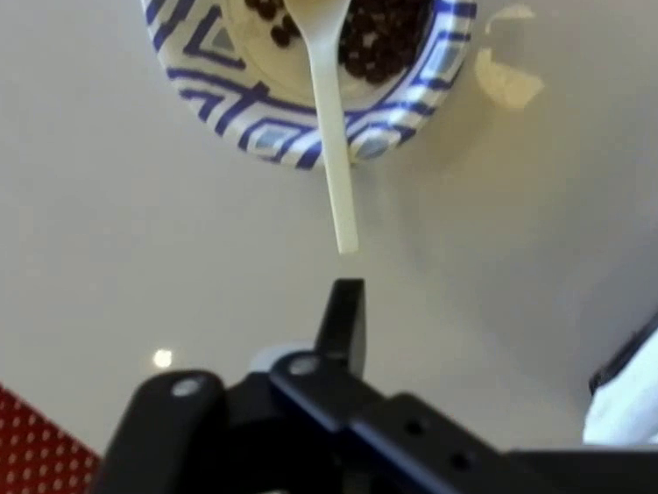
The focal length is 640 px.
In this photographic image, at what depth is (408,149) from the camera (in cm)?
32.3

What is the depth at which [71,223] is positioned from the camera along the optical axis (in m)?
0.399

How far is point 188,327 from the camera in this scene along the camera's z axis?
39.4 cm

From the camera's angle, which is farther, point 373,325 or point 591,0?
point 373,325

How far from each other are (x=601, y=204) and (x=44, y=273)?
0.326m

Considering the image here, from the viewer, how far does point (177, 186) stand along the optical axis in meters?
0.371

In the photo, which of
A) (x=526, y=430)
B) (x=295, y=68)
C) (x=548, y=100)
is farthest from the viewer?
(x=526, y=430)

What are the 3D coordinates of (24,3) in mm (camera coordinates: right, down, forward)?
(-161, -130, 369)

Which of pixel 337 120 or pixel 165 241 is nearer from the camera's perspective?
pixel 337 120

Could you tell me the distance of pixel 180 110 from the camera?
0.357m

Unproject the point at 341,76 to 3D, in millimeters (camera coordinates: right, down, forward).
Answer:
(6, -83, 314)

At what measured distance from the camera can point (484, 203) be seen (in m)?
0.317

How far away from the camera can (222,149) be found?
35.6 cm

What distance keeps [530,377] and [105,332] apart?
25.5cm

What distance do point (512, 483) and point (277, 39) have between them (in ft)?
0.891

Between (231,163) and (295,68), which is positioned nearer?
(295,68)

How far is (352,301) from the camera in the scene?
0.469 ft

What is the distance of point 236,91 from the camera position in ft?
1.014

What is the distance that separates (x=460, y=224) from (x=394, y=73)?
0.082 meters

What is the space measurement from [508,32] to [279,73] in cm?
11.1

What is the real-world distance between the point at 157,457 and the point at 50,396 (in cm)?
38.2

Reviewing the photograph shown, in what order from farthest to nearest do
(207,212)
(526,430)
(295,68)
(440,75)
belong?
(207,212), (526,430), (295,68), (440,75)

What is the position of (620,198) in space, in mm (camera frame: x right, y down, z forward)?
(141, -23, 295)
